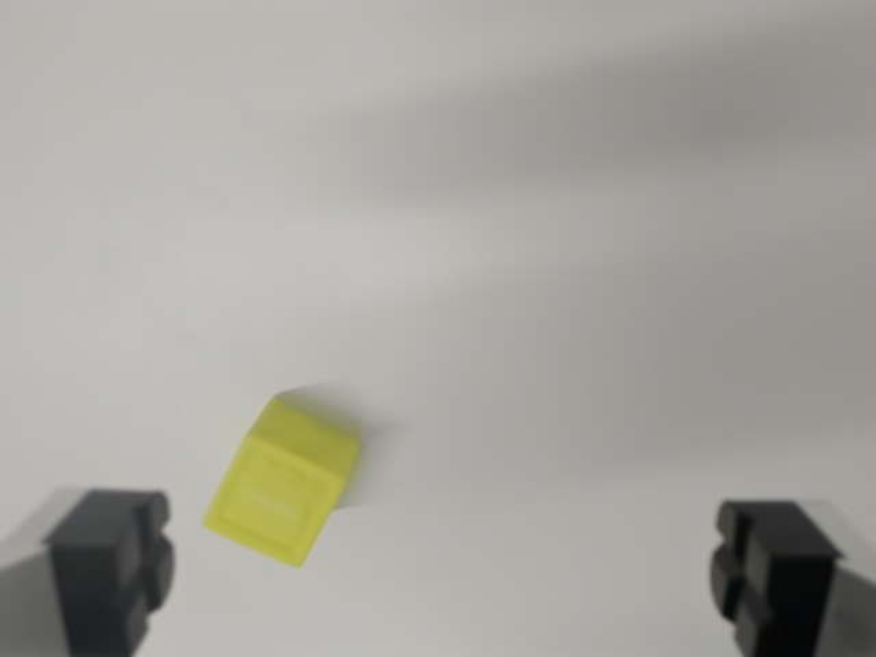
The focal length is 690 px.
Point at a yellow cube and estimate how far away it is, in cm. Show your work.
Location: (288, 478)
Endpoints: (252, 548), (318, 415)
Apparent size = sqrt((318 - 252)^2 + (548 - 415)^2) = 148 px
Physical size: about 7.9 cm
Distance = focal length * physical size / apparent size = 690 * 7.9 / 148 = 36.8 cm
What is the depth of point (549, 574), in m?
0.41
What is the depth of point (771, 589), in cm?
9.2
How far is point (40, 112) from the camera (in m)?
0.35
